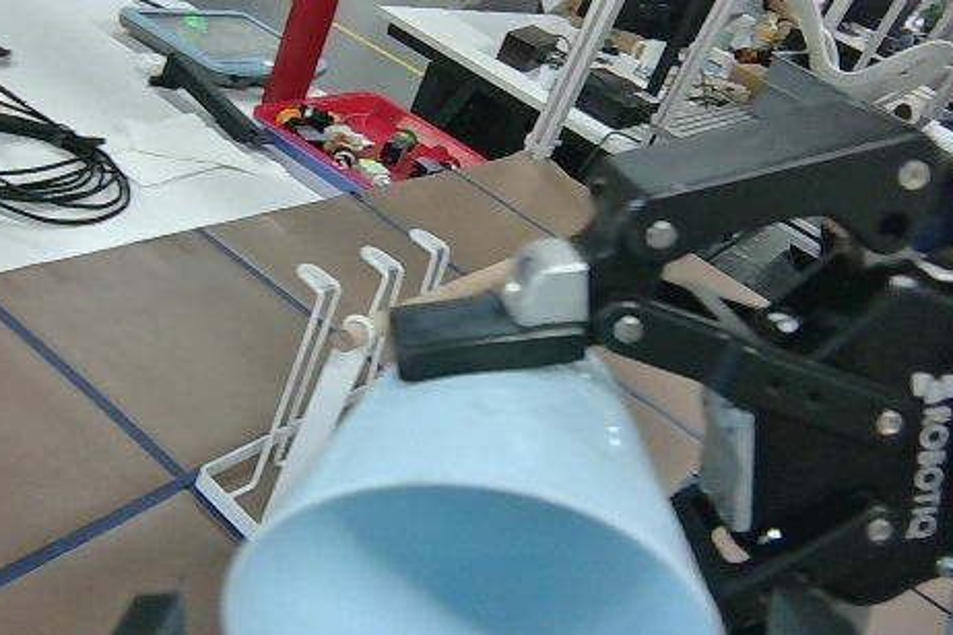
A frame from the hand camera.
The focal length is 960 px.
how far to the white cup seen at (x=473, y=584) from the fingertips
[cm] The white cup seen at (x=473, y=584) is 3.8 cm away.
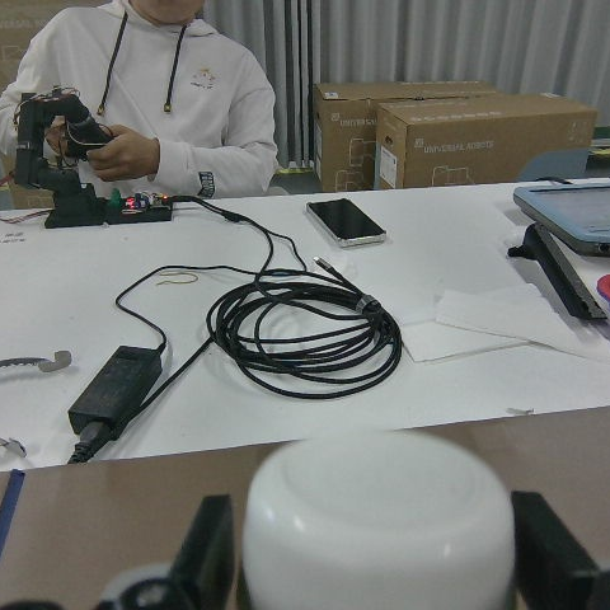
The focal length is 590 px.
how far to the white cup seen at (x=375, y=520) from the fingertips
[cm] The white cup seen at (x=375, y=520) is 2.5 cm away.
